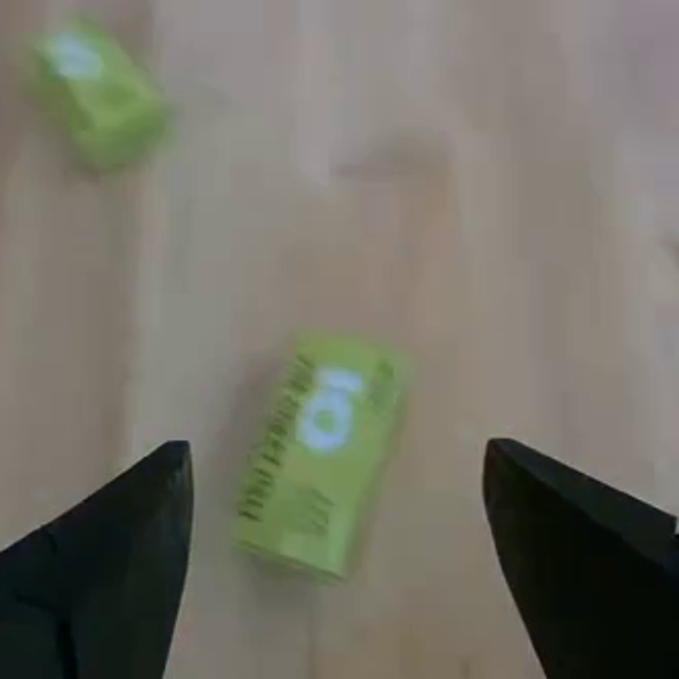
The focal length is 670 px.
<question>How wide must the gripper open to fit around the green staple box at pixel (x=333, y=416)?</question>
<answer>About 2.7 centimetres.</answer>
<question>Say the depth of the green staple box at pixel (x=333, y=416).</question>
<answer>Roughly 15.0 centimetres.</answer>
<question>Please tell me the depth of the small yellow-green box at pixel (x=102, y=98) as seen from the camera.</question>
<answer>It's about 19.6 centimetres away.</answer>
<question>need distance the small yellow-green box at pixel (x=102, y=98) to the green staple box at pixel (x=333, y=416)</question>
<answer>About 12.0 centimetres apart.</answer>
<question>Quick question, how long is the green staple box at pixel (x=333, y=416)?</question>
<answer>It's about 5.2 centimetres long.</answer>
